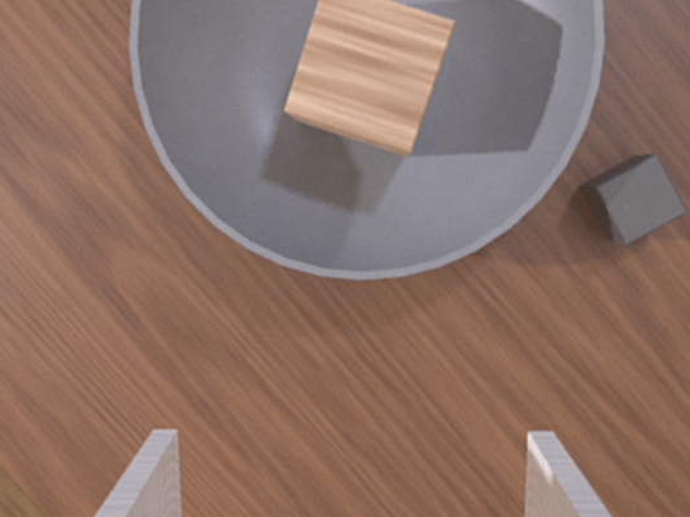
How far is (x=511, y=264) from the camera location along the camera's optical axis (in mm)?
305

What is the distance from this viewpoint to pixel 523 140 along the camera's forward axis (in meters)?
0.277

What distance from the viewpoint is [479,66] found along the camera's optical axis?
11.46 inches

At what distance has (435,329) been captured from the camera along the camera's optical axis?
310 millimetres

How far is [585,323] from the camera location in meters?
0.306

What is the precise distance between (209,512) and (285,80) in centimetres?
19.6

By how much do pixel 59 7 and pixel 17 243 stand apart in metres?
0.104

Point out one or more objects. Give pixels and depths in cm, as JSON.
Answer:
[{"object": "bowl", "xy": [335, 185], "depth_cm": 29.6}, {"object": "block", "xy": [368, 67], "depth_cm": 24.8}, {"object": "cube", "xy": [632, 198], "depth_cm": 27.4}]

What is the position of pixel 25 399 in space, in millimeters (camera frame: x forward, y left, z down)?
(321, 146, 64)

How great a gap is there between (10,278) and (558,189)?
0.796 feet

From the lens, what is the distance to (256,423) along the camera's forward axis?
318mm

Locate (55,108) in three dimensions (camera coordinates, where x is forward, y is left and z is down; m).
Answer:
(0.306, 0.125, -0.065)

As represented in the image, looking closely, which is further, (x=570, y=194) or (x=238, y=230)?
(x=570, y=194)

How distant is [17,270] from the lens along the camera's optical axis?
1.032 feet

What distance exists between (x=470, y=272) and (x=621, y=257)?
0.208ft

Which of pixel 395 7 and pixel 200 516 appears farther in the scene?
pixel 200 516

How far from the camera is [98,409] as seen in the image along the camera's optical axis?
0.320 metres

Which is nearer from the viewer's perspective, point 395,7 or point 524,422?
point 395,7
